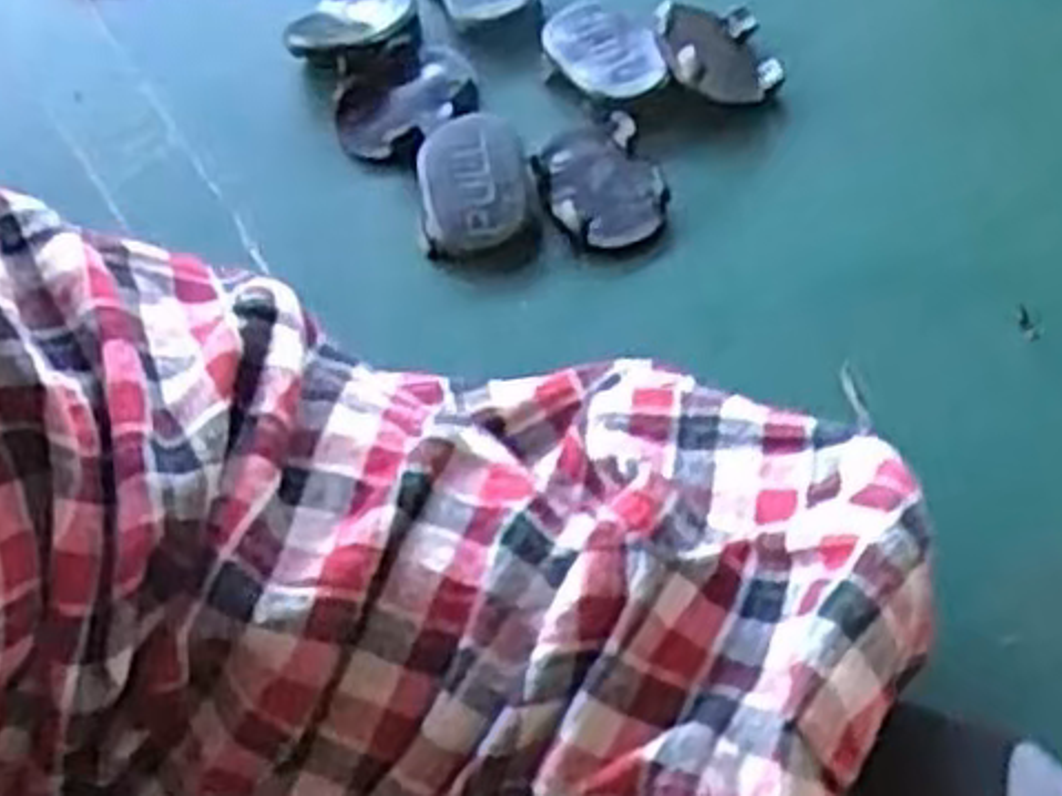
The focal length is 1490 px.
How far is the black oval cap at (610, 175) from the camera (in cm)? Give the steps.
Endpoints: (579, 126), (627, 252)
True size ≈ 3.6 cm
Size in the image = √((627 − 579)² + (252 − 126)²) = 135 px
Depth = focal length × true size ÷ size in the image = 1490 × 3.6 ÷ 135 = 39.7 cm
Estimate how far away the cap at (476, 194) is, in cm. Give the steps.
Endpoints: (473, 112), (473, 256)
True size ≈ 3.9 cm
Size in the image = 256 − 112 = 144 px
Depth = focal length × true size ÷ size in the image = 1490 × 3.9 ÷ 144 = 40.4 cm
